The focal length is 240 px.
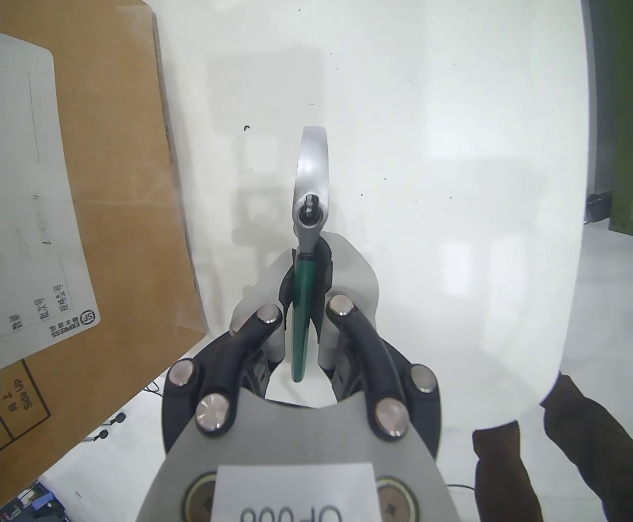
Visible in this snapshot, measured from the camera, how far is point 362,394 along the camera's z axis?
63 millimetres

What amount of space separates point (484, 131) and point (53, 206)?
202 mm

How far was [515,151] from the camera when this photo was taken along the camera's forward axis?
10.0cm

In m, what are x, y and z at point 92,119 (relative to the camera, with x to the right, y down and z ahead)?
(-0.108, -0.070, 0.116)

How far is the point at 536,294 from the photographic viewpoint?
0.368 ft

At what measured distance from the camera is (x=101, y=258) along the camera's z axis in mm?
125

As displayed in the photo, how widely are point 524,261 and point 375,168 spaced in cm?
8.8

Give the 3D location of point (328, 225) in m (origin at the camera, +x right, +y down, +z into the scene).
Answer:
(0.014, -0.017, 0.139)

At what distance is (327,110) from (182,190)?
0.11 m

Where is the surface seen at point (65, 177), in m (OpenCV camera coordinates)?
(-0.113, -0.037, 0.108)

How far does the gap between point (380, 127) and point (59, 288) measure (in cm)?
17.3

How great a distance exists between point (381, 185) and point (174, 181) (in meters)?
0.14

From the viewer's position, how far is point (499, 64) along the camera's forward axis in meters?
0.09

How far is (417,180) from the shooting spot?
0.12 meters

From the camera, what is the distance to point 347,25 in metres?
0.11

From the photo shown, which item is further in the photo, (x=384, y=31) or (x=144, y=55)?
(x=144, y=55)

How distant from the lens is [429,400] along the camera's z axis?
0.207 feet

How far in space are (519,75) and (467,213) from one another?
63mm

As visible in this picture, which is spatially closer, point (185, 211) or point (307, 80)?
point (307, 80)

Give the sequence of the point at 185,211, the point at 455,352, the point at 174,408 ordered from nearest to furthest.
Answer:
the point at 174,408 → the point at 455,352 → the point at 185,211

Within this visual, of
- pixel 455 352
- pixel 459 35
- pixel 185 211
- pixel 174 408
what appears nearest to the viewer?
pixel 174 408

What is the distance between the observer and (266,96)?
0.13 metres

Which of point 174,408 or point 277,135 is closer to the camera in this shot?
point 174,408
